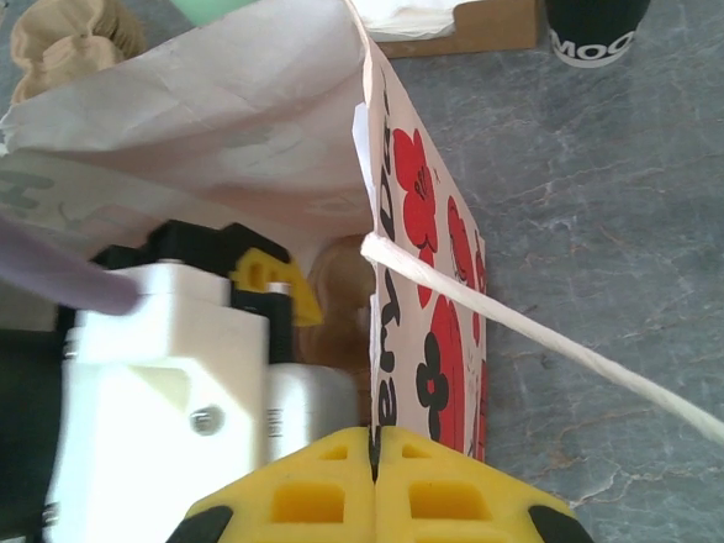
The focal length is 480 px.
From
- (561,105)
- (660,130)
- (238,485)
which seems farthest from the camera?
(561,105)

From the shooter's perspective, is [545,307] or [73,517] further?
[545,307]

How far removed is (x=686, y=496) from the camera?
282mm

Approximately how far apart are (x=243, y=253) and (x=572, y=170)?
0.278 metres

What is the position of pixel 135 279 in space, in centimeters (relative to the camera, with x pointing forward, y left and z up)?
(10.4, 4.8, -0.2)

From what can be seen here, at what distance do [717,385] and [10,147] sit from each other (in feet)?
1.227

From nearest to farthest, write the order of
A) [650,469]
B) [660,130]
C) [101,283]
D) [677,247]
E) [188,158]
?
[101,283], [188,158], [650,469], [677,247], [660,130]

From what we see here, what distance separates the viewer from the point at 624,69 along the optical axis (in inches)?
14.26

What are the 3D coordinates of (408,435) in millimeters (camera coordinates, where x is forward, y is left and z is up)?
(85, -8, -29)

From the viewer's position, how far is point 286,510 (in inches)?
2.78

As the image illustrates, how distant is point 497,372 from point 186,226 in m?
0.252

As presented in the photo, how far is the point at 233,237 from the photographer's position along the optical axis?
175 millimetres

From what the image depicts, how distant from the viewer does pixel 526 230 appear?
1.171 ft

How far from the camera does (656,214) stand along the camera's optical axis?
32.8cm

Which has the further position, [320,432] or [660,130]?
[660,130]

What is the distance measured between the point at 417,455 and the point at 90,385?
87 mm

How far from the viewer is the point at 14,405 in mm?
120

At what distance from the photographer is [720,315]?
29.9 centimetres

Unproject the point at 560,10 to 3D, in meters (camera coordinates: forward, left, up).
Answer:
(0.325, -0.137, 0.180)

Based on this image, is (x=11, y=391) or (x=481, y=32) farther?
(x=481, y=32)

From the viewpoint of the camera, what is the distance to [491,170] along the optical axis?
37.9 centimetres

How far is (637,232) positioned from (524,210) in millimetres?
78

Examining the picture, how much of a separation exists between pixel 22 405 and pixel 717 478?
0.347 m
